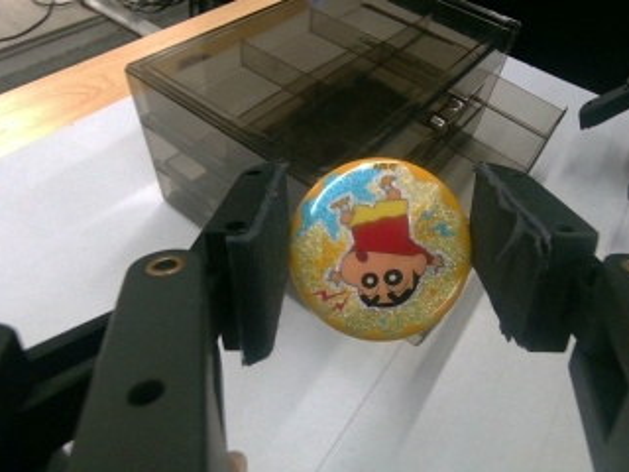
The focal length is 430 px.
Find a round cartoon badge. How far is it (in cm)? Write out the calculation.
Pixel: (378, 231)
Edges: (380, 158), (380, 339)
Size in the image = 339 - 158 = 181 px
Actual size ≈ 3.9 cm
Distance from the camera = focal length * actual size / size in the image = 430 * 3.9 / 181 = 9.3 cm
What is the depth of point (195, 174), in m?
0.238
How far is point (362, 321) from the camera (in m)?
0.092
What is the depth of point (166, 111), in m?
0.214
